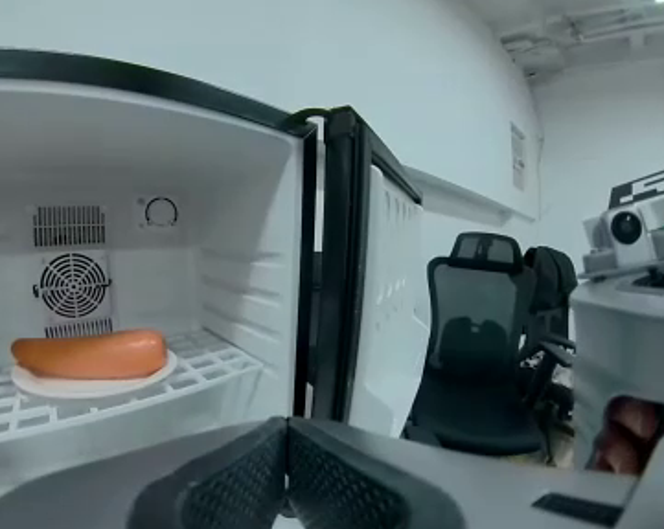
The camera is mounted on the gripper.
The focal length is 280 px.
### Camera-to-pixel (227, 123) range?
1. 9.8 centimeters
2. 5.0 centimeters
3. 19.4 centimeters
3.

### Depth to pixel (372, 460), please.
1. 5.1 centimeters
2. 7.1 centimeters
2.

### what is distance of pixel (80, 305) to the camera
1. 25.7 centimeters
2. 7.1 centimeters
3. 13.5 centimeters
1.

